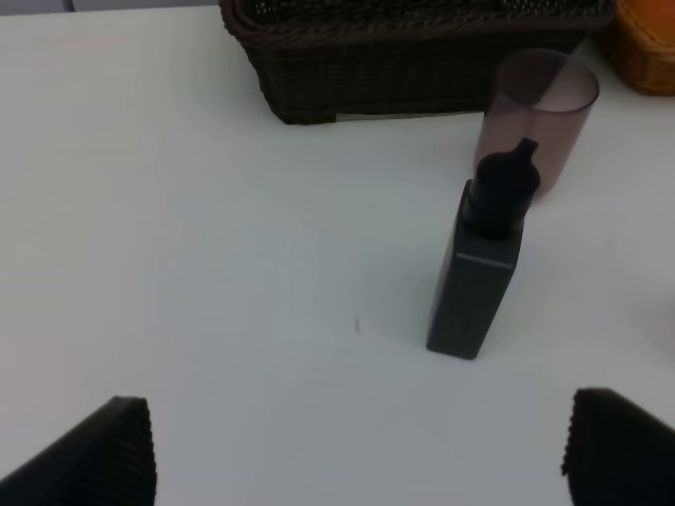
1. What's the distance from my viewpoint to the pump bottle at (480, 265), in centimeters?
around 32.8 cm
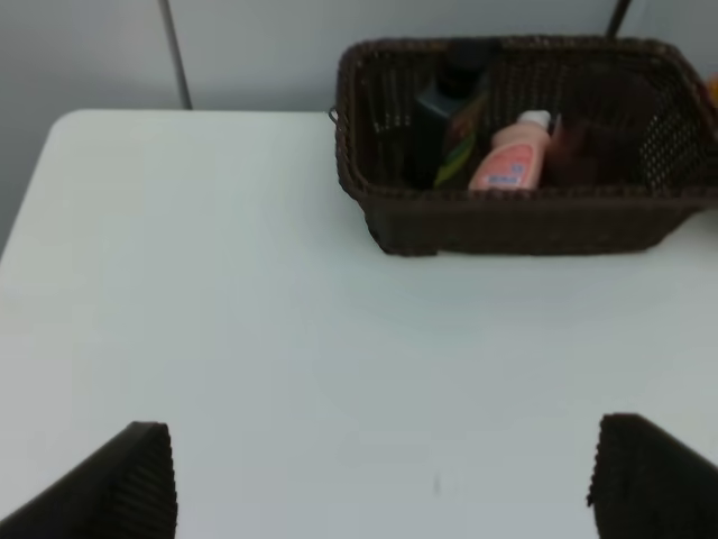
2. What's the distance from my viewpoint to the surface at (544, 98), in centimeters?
around 60.4 cm
